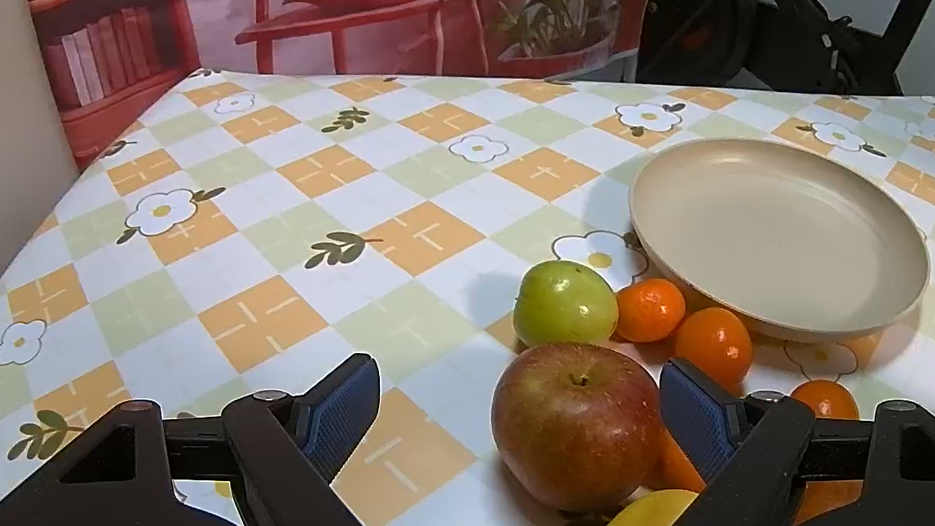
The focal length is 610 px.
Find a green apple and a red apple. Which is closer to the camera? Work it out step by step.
Green apple: pixel (567, 302), depth: about 26.9 cm
Red apple: pixel (576, 413), depth: about 20.0 cm
Comparison: 20.0 < 26.9
Closer to the camera: red apple
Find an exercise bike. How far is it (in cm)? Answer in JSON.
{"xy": [707, 26], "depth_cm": 137.5}
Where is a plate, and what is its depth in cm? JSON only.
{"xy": [784, 236], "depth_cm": 36.7}
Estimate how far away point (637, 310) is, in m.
0.28
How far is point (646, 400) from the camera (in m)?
0.21
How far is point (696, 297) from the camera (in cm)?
29.6
